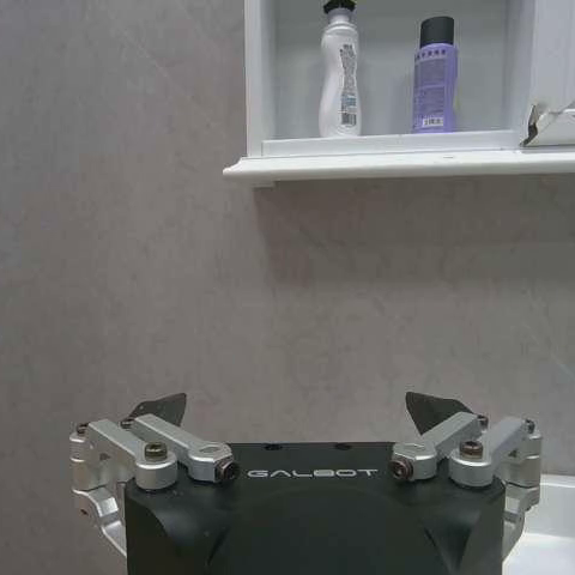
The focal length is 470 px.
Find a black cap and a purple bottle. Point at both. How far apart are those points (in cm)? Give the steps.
Black cap: pixel (436, 30), depth ≈ 46.9 cm
Purple bottle: pixel (434, 59), depth ≈ 46.9 cm
Gap across the image ≈ 2.9 cm
Depth gap = 46.9 - 46.9 = 0.0 cm
Total distance = √(gap across the image² + depth gap²) = √(2.9² + 0.0²) = 2.9 cm
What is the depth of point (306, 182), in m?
0.582
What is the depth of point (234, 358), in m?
0.637
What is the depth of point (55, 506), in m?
0.725
